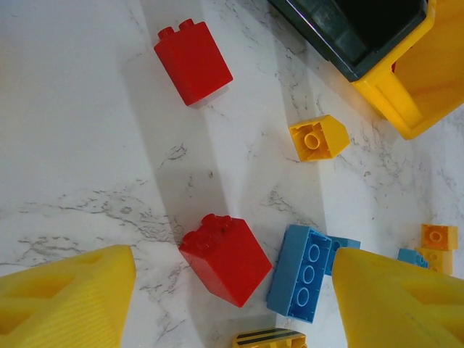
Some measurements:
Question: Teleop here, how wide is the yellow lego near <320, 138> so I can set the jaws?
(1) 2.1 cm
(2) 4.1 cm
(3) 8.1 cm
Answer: (2)

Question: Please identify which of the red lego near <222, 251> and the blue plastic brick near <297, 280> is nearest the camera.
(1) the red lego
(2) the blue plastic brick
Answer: (1)

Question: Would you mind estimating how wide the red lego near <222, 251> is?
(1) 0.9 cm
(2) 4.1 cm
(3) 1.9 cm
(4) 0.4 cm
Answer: (2)

